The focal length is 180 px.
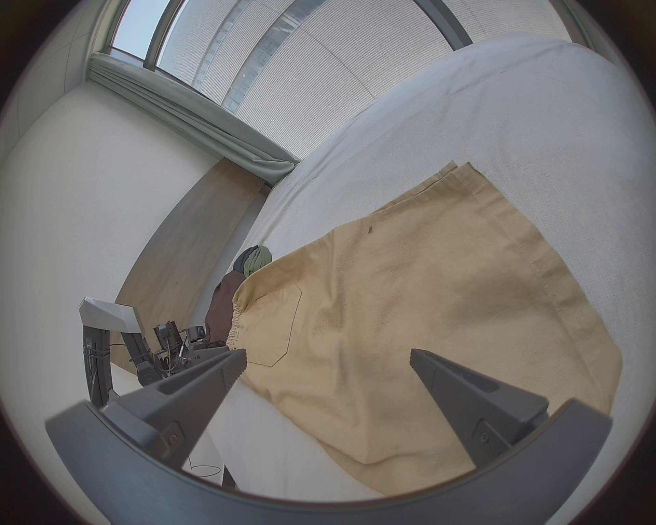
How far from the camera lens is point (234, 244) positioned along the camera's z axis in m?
1.03

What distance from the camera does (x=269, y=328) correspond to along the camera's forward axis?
0.24 metres

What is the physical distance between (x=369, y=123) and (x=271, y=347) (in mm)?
692

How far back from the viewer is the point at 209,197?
0.98 m

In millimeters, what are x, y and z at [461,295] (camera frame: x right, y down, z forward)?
(103, 24, 114)

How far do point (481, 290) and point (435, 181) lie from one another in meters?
0.12

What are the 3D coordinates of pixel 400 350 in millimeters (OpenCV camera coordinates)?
(59, 69, 126)

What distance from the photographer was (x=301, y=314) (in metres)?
0.21

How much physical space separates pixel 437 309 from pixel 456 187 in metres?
0.12

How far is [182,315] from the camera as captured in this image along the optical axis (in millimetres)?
713

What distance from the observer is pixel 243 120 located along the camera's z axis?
3.035 feet

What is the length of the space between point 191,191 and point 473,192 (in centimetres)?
131.3

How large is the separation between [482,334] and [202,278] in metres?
1.07

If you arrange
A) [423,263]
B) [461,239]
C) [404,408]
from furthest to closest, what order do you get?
[423,263] > [461,239] > [404,408]

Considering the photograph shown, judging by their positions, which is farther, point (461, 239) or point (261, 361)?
point (261, 361)

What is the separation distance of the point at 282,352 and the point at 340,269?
12.0 centimetres

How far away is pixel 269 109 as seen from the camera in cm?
89.5

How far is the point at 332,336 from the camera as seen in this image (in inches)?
6.60

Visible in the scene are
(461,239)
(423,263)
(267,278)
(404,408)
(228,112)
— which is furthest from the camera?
(228,112)

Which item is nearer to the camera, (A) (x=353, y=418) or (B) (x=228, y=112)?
(A) (x=353, y=418)

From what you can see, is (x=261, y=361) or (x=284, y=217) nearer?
(x=261, y=361)

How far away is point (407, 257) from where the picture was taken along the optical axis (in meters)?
0.16

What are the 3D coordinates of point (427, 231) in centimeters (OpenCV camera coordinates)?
(9.8, -3.1, 15.5)
